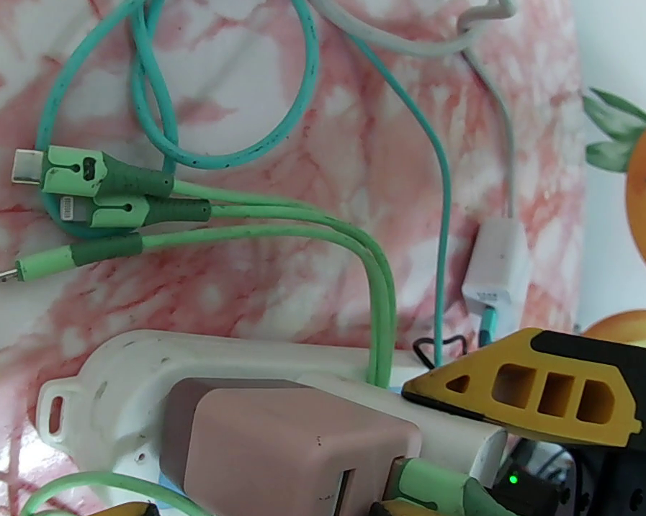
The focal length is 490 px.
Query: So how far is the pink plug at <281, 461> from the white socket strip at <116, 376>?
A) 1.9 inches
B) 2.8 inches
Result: A) 1.9 inches
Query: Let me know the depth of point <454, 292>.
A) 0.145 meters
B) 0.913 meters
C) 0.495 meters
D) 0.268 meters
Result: D) 0.268 meters
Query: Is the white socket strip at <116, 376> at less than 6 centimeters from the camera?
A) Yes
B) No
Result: B) No
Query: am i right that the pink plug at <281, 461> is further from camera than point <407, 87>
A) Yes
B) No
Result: B) No
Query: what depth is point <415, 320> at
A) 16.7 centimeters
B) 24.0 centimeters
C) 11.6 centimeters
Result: B) 24.0 centimeters
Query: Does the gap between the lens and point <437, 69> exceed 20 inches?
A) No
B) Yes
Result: A) No
